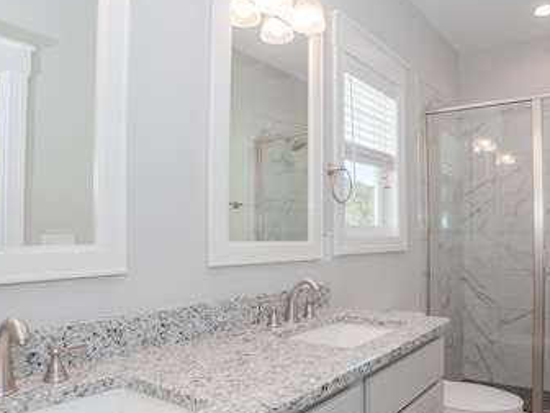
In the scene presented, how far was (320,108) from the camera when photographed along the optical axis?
1.88 metres

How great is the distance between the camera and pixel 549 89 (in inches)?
119

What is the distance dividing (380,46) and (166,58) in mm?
1349

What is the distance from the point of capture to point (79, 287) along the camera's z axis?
1124mm

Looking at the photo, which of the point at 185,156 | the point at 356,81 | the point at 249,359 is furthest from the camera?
the point at 356,81

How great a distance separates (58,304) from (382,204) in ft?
5.47

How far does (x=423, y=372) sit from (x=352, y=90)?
1318mm

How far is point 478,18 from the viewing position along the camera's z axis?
289cm

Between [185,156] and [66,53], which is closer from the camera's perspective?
[66,53]

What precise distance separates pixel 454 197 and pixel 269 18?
196 cm

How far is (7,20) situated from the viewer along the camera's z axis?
1086 mm

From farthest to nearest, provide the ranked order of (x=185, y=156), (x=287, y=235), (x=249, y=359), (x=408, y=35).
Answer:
(x=408, y=35) > (x=287, y=235) > (x=185, y=156) > (x=249, y=359)

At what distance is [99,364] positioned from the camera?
3.54 feet

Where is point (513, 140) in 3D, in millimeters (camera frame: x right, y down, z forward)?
(1593, -443, 2857)

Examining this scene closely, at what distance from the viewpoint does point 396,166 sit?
2479mm

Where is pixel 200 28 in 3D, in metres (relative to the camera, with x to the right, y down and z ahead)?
(-0.20, -0.52, 1.45)

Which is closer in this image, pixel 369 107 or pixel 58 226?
pixel 58 226

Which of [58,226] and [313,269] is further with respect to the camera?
[313,269]

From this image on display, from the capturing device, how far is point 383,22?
2440 millimetres

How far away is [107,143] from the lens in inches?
47.3

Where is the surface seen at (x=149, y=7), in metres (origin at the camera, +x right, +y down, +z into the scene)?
(-0.32, -0.52, 1.33)

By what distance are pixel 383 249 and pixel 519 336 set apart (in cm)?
135

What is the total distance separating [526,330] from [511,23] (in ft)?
6.69
